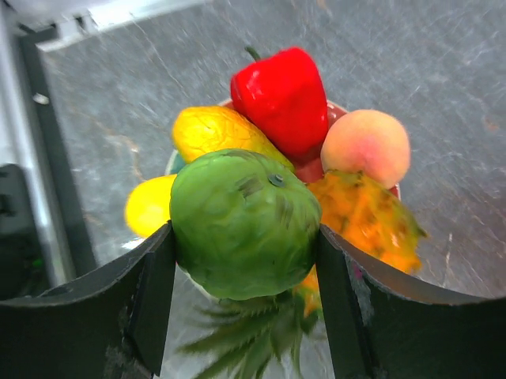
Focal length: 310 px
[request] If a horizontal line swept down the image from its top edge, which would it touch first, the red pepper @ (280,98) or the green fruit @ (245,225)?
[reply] the red pepper
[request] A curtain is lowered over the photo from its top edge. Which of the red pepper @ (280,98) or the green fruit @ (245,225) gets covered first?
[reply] the red pepper
